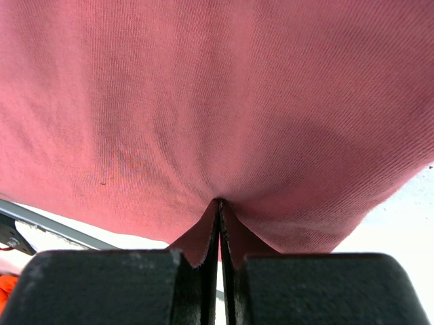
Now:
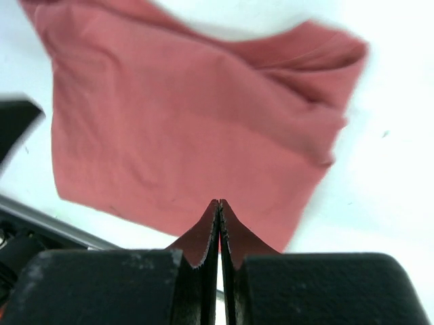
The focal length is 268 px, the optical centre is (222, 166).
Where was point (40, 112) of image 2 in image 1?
moved
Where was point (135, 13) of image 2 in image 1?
out of view
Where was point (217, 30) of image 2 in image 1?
out of view
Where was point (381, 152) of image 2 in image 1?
out of view
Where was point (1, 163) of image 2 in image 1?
moved
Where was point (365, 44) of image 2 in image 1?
out of view
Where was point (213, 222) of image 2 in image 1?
on the gripper
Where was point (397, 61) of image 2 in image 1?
out of view
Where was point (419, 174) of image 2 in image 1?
out of view
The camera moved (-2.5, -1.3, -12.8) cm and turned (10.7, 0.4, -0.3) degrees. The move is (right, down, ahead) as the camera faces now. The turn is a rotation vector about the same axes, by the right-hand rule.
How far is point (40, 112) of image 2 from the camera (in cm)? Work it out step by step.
Match in image 1: it moved, so can't triangulate
Depth ≈ 16.2 cm
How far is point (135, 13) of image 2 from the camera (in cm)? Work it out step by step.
Match in image 1: out of view, so can't triangulate
Depth ≈ 19.9 cm
